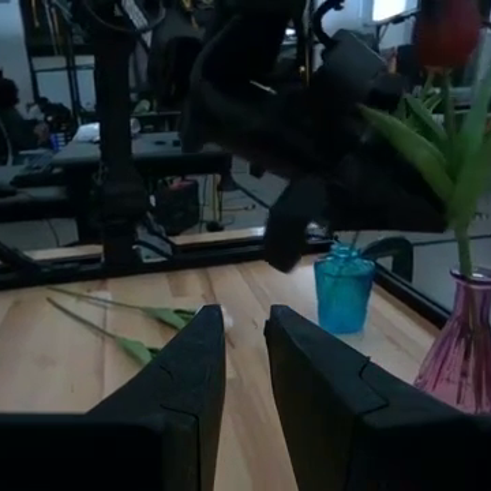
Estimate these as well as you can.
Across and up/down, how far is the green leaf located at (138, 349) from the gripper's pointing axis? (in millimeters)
89 millimeters left and 227 millimeters down

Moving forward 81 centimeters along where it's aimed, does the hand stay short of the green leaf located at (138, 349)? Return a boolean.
false

